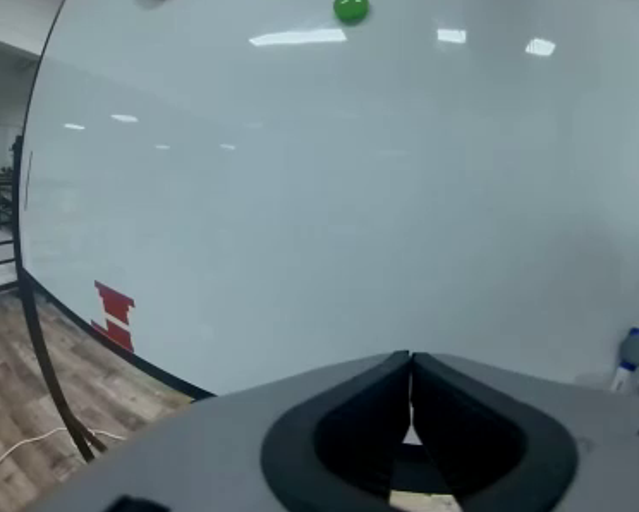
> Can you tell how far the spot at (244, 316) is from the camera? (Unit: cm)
around 25.8 centimetres
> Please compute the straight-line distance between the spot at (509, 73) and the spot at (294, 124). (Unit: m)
around 0.181 metres
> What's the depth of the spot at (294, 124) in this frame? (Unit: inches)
around 8.1 inches
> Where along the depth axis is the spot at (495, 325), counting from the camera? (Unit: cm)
around 17.4 centimetres
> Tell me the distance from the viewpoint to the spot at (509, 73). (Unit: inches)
around 5.2 inches
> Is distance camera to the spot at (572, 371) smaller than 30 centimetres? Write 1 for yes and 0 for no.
1
